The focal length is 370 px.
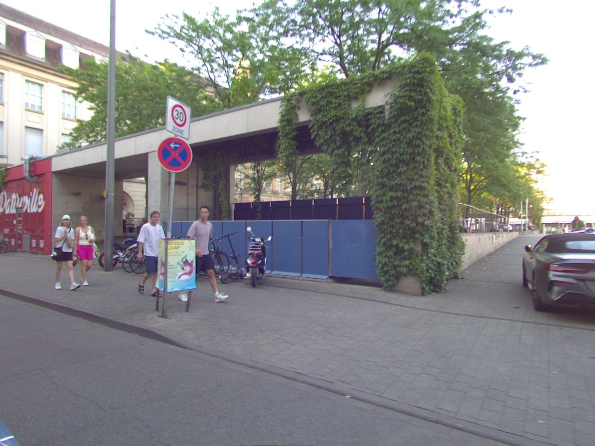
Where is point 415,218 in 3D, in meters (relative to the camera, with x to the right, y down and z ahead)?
(2.51, -0.10, 8.17)

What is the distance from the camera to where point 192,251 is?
20.8ft

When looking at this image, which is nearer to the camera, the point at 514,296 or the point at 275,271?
the point at 514,296

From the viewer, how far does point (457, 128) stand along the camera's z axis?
35.2 ft

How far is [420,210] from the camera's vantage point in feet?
26.4

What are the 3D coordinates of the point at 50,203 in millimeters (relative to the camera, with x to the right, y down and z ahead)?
(-12742, -1004, 18240)

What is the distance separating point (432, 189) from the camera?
26.7 ft

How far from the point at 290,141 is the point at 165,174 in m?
5.78

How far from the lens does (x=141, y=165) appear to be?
59.4 ft

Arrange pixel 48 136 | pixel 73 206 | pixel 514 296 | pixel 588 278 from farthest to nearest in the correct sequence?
pixel 48 136 > pixel 73 206 > pixel 514 296 > pixel 588 278

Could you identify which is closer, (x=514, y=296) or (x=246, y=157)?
(x=514, y=296)

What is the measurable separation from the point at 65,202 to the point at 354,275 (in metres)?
16.9

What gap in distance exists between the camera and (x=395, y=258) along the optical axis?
8403 millimetres

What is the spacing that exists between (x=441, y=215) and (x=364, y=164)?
6.85ft

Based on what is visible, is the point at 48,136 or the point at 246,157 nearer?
the point at 246,157

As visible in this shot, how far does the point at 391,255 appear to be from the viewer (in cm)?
849

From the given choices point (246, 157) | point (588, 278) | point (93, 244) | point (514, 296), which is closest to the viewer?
point (588, 278)

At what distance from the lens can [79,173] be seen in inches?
767

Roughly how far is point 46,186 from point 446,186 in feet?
62.9

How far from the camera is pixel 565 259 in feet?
20.3

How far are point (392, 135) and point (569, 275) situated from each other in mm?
4069

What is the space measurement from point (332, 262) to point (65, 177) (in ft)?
54.3

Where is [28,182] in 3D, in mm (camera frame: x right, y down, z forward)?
(-14700, -2157, 19289)
